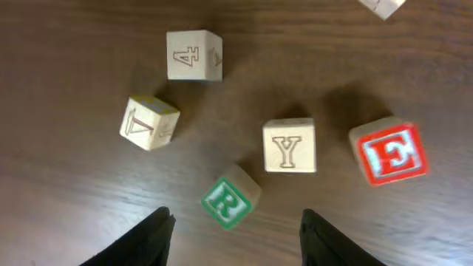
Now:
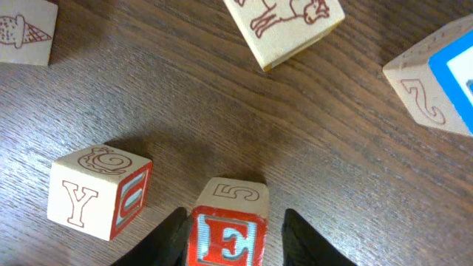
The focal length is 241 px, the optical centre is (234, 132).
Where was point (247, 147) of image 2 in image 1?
[386, 80]
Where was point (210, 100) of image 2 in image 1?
[346, 57]
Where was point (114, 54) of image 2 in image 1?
[267, 54]
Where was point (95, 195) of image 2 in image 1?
[299, 140]
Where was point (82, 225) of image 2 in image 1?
[292, 166]
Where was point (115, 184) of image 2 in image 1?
[312, 126]
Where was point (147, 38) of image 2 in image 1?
[287, 34]
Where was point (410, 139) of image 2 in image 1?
out of view
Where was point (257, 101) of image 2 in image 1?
[384, 44]
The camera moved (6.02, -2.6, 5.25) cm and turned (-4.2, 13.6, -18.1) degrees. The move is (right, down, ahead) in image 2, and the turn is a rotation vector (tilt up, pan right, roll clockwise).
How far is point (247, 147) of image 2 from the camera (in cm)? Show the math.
Match in image 1: (386, 80)
Lens distortion: small
With the camera's turn undone = (386, 80) rotated by (4.2, -13.6, 18.1) degrees = (327, 105)
Shift in x = 327 - 247 = 80 px
Pixels from centre = 327 - 234 = 93 px
Depth = (focal length * move right - pixels from centre * move ahead) / shift = (241 * 6.02 - 93 * 5.25) / 80 = (1450.82 - 488.25) / 80 = 962.57 / 80 = 12.0 cm
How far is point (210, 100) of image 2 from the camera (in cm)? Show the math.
Match in image 1: (346, 57)
Lens distortion: small
With the camera's turn undone = (346, 57) rotated by (4.2, -13.6, 18.1) degrees = (303, 73)
Shift in x = 303 - 210 = 93 px
Pixels from centre = 303 - 234 = 69 px
Depth = (focal length * move right - pixels from centre * move ahead) / shift = (241 * 6.02 - 69 * 5.25) / 93 = (1450.82 - 362.25) / 93 = 1088.57 / 93 = 11.7 cm
